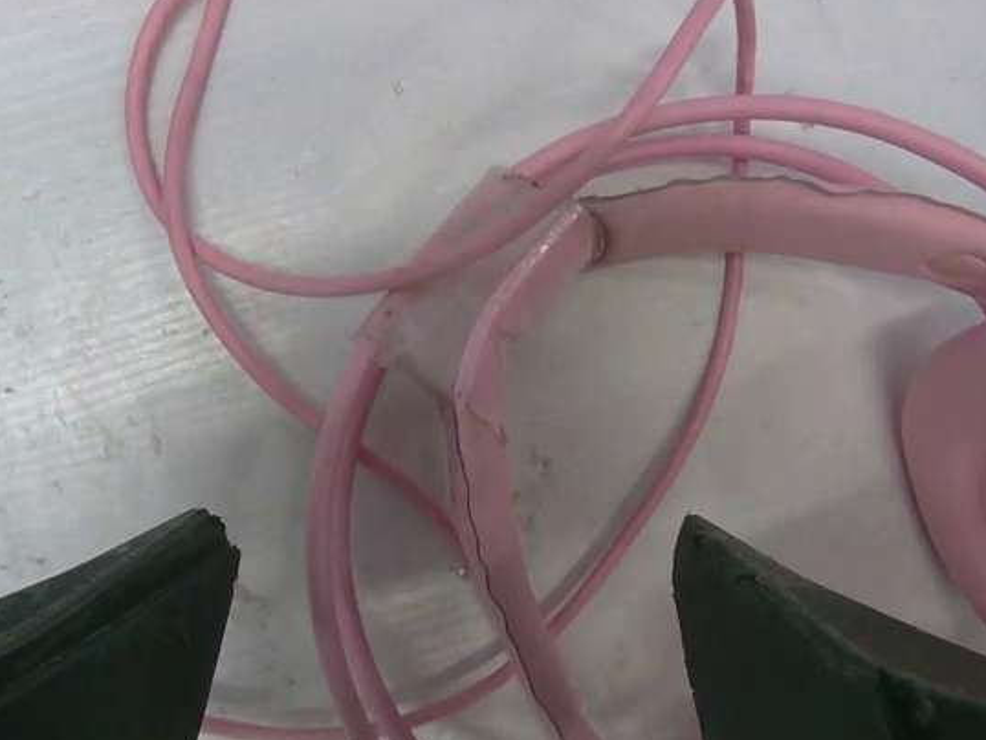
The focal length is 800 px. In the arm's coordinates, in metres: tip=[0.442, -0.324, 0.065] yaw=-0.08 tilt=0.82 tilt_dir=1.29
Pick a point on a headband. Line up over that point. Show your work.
Headband: pixel (783, 218)
Going straight down, the gripper lands at: (414, 491)
Gap right in the picture ≈ 0.069 m
Gap up in the picture ≈ 0.061 m
Picture right, in the arm's axes = (cos(yaw), sin(yaw)) = (cos(-0.08), sin(-0.08)) = (0.997, -0.080)
Picture up, in the arm's axes = (-sin(yaw), cos(yaw)) = (0.080, 0.997)
Move = gap right * picture right + gap up * picture up = 0.069 * (0.997, -0.080) + 0.061 * (0.080, 0.997) = (0.074, 0.055) m
New position = tip + move = (0.442, -0.324) + (0.074, 0.055) = (0.516, -0.269) m
Distance to move = sqrt(0.074^2 + 0.055^2) = 0.092 m
Lined up before the move (within 0.02 m)? 0.092 >= 0.02, so no
